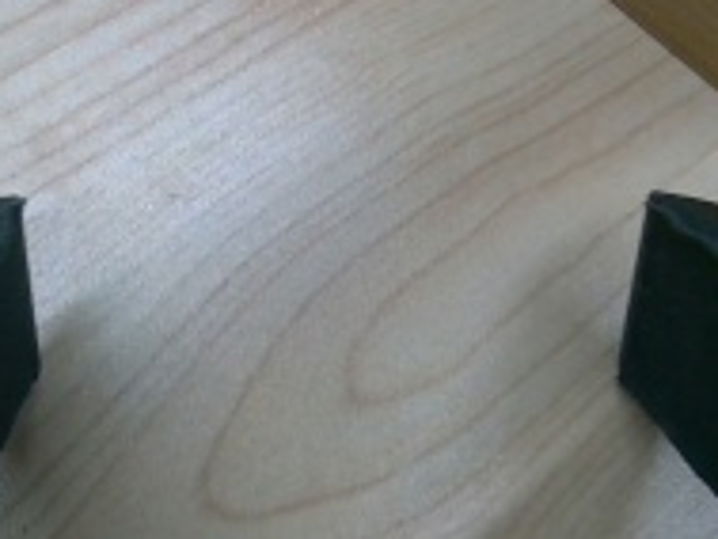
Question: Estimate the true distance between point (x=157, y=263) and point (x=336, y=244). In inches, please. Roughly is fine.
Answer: 1 inch

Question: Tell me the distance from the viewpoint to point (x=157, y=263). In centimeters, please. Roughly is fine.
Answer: 10 centimeters

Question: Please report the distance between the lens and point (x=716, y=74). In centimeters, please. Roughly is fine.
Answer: 12 centimeters

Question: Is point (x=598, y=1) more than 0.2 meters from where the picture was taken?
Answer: no

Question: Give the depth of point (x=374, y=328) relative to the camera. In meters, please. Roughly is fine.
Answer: 0.10 meters

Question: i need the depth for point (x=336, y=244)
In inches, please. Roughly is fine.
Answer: 4 inches

